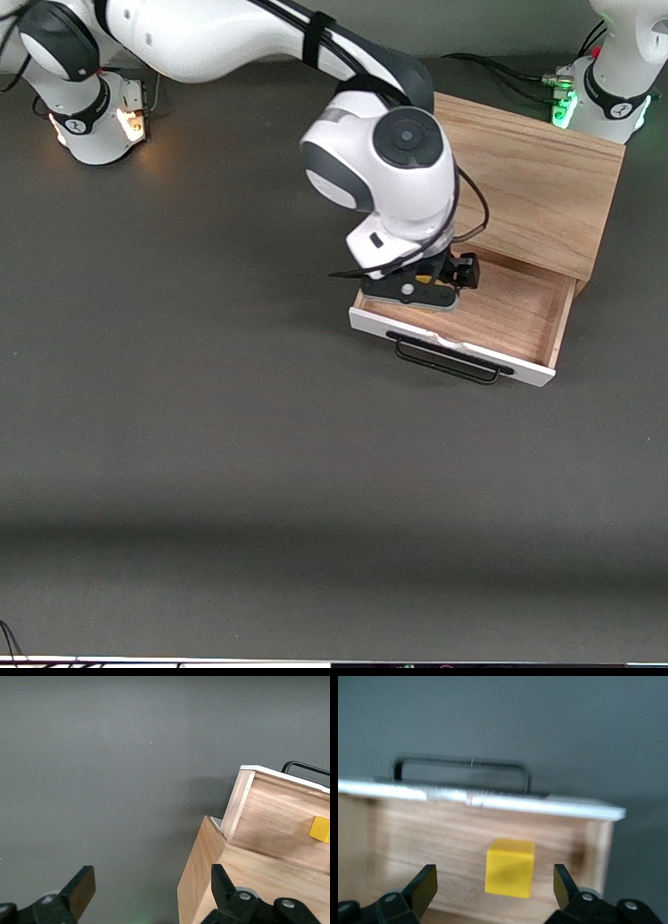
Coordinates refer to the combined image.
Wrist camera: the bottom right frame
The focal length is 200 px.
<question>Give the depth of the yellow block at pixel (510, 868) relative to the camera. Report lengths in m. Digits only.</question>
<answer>0.194</answer>
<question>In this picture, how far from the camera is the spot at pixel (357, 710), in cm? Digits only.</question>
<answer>37.3</answer>
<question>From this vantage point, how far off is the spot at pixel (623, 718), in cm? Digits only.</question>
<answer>31.9</answer>
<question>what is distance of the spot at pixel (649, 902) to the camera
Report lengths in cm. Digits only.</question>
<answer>36.2</answer>
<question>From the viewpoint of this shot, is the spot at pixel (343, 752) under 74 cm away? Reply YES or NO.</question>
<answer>YES</answer>
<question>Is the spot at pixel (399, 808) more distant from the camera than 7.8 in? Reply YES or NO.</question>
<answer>YES</answer>
